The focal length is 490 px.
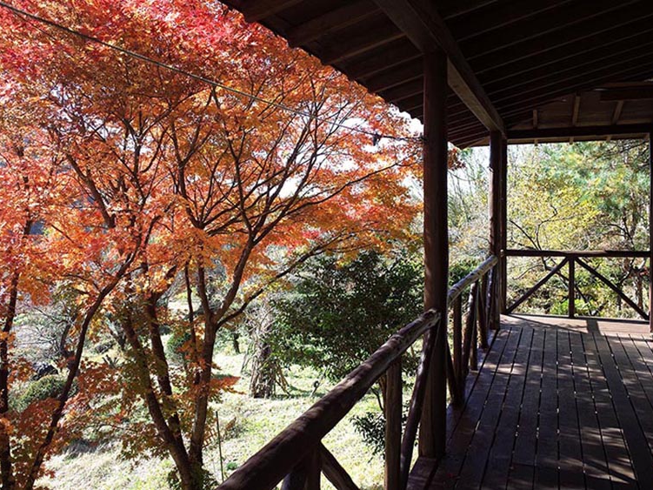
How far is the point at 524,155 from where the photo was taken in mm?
12310

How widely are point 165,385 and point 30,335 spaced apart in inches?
221

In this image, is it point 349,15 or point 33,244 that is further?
point 33,244

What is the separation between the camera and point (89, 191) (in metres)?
5.64

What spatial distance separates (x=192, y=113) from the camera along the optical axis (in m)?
5.20

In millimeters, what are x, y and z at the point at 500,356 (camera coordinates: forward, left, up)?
(4375, -1568, -1003)

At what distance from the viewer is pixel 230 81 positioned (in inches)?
192

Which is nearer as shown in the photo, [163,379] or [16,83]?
[16,83]

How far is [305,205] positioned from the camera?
6.20m

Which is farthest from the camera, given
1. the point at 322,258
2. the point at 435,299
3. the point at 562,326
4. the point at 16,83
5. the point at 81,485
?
the point at 81,485

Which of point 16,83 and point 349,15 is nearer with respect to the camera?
point 349,15

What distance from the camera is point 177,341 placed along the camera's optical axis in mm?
10768

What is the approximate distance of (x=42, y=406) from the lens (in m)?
5.16

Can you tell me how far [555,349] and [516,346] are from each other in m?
0.34

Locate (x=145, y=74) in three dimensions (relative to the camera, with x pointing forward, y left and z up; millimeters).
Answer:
(4683, 1709, 1613)

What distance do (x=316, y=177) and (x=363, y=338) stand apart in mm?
2137

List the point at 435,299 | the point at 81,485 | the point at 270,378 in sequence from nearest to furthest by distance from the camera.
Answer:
the point at 435,299
the point at 81,485
the point at 270,378

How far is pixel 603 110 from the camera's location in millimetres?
5390

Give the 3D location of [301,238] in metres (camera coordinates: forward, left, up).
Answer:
(6.60, 0.34, 0.08)

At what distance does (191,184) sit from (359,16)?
15.5 feet

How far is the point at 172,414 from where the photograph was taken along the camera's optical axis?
6.25m

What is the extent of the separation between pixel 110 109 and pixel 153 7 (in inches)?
41.1

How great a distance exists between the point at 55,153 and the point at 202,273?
2312 millimetres
